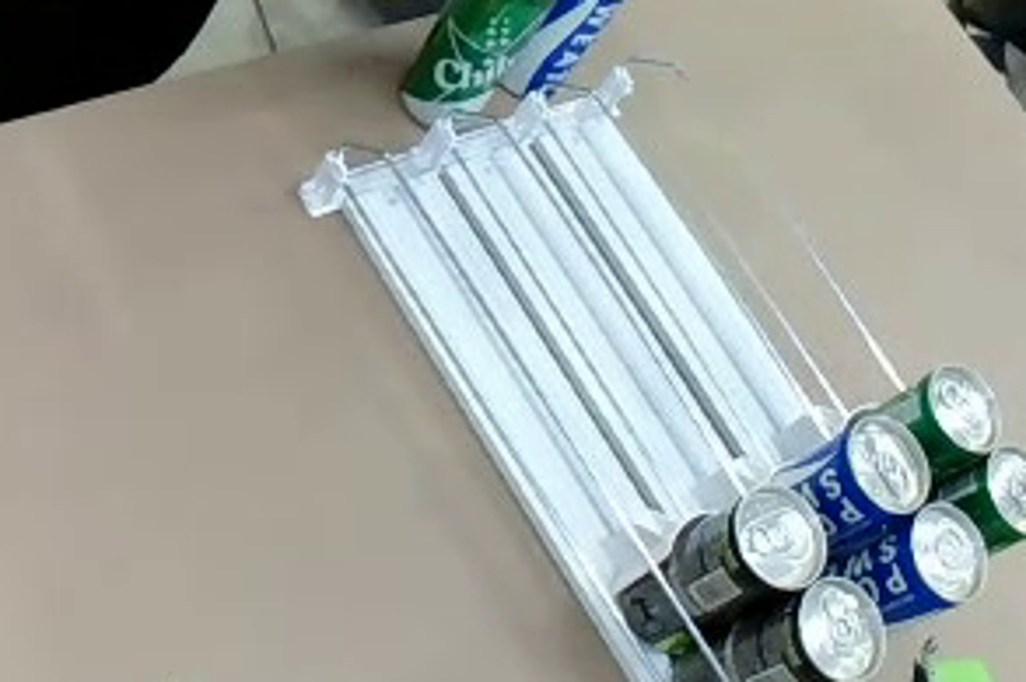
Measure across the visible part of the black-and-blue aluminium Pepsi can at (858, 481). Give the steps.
Physical size: about 6.1 cm
Opposite edges: (817, 512), (914, 442)
Size in pixels = sqrt((914 - 817)^2 + (512 - 442)^2) = 120 px
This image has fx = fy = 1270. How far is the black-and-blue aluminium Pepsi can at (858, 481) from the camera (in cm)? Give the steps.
Depth = focal length * physical size / size in pixels = 1270 * 6.1 / 120 = 64.6 cm
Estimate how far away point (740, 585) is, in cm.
57.2
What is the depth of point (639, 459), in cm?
70.8
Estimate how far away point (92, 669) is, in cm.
54.3
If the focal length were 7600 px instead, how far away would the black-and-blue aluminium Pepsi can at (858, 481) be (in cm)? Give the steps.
Depth = focal length * physical size / size in pixels = 7600 * 6.1 / 120 = 386.3 cm
